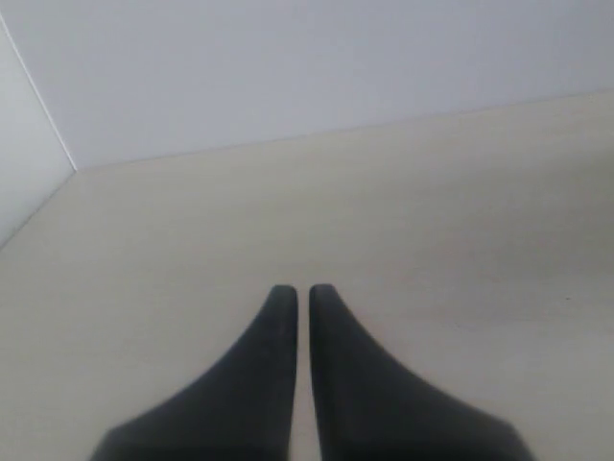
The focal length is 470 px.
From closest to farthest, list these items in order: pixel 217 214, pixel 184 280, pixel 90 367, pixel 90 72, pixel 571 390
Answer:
pixel 571 390 < pixel 90 367 < pixel 184 280 < pixel 217 214 < pixel 90 72

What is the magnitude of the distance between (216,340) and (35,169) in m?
0.48

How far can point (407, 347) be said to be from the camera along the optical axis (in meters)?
0.34

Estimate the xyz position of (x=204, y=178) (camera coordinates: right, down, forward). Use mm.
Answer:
(-138, -43, 651)

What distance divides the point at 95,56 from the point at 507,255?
58.6 centimetres

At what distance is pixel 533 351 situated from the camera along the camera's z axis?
0.32 m

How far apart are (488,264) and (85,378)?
34.0 cm

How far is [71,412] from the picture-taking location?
1.152 ft

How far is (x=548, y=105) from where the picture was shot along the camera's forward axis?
2.076ft

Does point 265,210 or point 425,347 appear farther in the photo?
point 265,210

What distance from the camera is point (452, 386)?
31.0cm

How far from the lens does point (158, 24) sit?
62.8cm

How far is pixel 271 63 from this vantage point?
648 millimetres

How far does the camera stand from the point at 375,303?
1.265ft

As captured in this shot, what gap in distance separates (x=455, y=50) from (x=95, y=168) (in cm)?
56.5

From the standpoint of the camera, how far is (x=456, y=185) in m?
0.51

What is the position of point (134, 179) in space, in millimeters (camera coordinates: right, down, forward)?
(-249, -44, 694)

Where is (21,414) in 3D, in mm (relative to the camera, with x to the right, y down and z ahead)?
(-214, 155, 359)

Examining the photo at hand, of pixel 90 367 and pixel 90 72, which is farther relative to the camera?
pixel 90 72

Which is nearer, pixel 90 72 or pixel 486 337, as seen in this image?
pixel 486 337

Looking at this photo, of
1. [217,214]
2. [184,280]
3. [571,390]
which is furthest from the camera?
[217,214]

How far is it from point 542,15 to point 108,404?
62.3 cm

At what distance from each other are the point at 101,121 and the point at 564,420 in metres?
0.69
